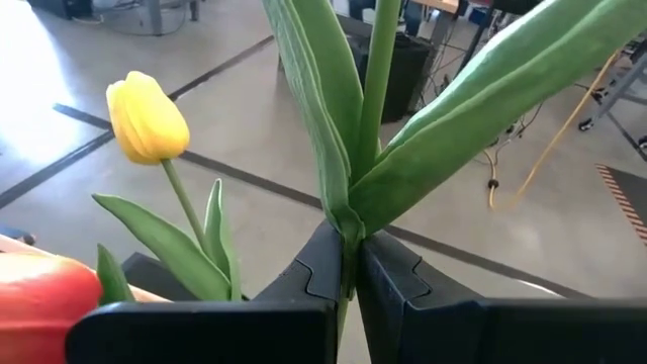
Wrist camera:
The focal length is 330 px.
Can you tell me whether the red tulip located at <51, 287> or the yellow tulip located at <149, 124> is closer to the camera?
The red tulip
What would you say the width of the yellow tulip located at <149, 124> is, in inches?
1.3 in
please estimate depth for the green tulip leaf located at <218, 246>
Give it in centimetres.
19.4 cm
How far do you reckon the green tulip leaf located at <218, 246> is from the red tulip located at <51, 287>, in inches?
5.0 in
